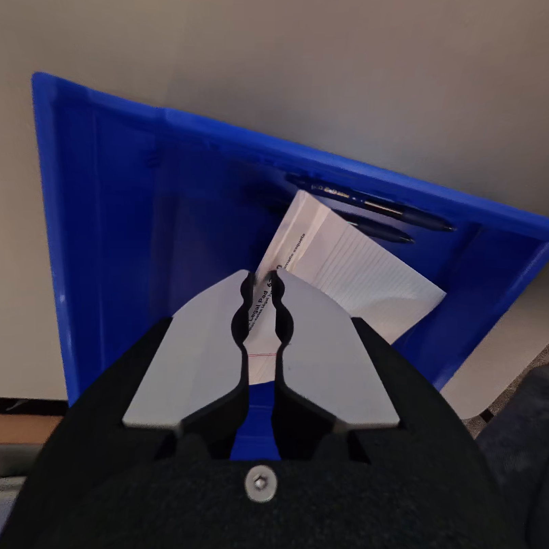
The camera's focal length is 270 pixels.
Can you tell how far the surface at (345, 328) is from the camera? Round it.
That's 9 cm.
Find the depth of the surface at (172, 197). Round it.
I'd say 19 cm.
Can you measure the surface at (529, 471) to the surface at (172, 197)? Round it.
Around 58 cm.
